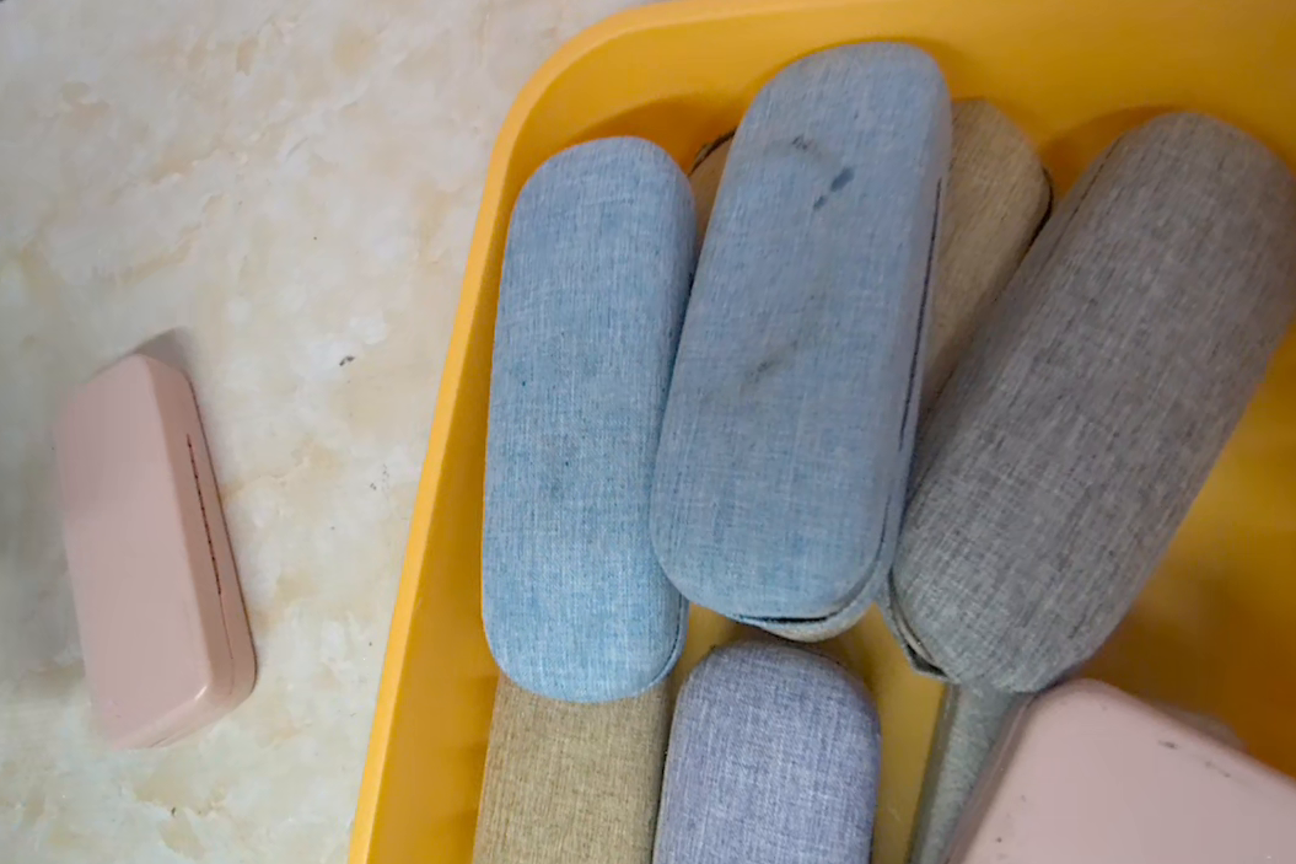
- Could you tell me the width of the pink case seen at 161,611? [centimetres]
- 7.9 centimetres
- Range to the pink case seen at 161,611? [centimetres]
- 36.2 centimetres
- How long is the pink case seen at 161,611 at its longest point? [centimetres]
- 17.2 centimetres
